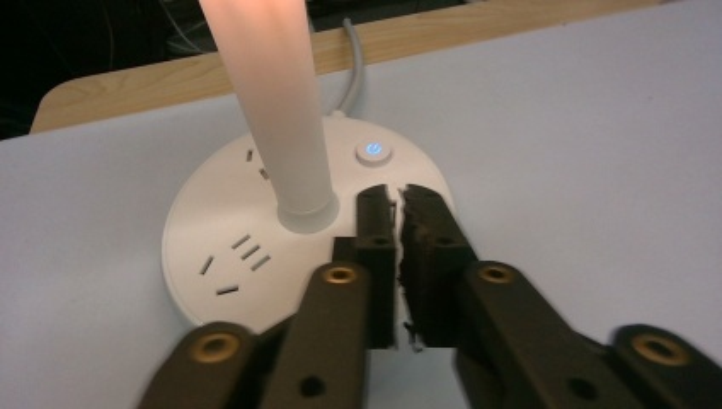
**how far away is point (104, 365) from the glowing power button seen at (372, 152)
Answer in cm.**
13.6 cm

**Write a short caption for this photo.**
A dark robot gripper reaches over a round white power strip with a glowing button and an upright column.

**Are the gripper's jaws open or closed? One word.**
Closed

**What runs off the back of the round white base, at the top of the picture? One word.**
Cable

